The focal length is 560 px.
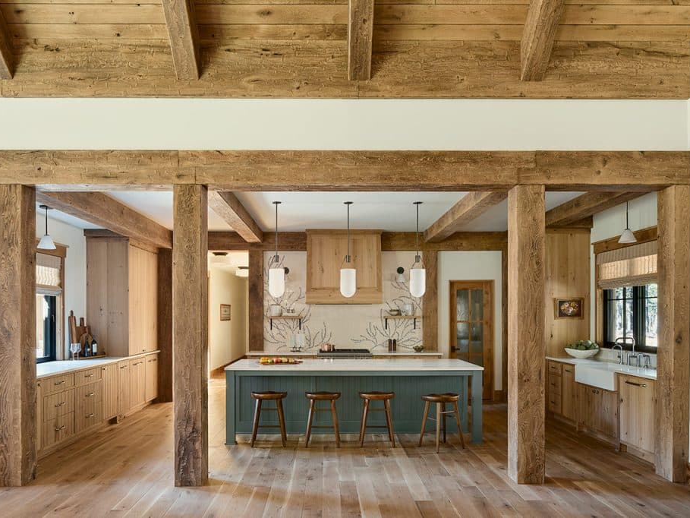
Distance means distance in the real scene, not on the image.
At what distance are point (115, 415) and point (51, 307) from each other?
5.10ft

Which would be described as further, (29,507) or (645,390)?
(645,390)

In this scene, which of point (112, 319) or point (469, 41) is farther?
point (112, 319)

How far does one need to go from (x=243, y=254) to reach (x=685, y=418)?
813 centimetres

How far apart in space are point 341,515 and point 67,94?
3.82 meters

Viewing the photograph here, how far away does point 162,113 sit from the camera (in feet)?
14.6

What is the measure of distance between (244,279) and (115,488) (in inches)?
486

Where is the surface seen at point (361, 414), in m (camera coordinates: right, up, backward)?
(0.18, -1.72, -6.17)

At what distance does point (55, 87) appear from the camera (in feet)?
14.5

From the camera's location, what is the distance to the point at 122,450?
18.2 ft

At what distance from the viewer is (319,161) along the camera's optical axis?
14.7 ft

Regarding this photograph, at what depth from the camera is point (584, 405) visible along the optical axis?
250 inches

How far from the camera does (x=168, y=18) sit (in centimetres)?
398

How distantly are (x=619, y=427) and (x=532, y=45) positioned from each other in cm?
382

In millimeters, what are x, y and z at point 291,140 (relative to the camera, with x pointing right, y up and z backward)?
(-436, 953, -4501)

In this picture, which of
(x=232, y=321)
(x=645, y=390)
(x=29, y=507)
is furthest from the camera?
(x=232, y=321)

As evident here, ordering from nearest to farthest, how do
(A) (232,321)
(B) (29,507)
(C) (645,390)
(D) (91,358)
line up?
(B) (29,507) → (C) (645,390) → (D) (91,358) → (A) (232,321)

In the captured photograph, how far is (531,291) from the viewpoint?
449 centimetres

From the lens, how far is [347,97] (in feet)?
14.8

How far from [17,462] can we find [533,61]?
16.8 feet

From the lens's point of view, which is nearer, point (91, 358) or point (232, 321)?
point (91, 358)

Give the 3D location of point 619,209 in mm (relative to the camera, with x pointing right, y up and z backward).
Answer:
(3286, 596, -6753)

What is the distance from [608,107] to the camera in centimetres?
459
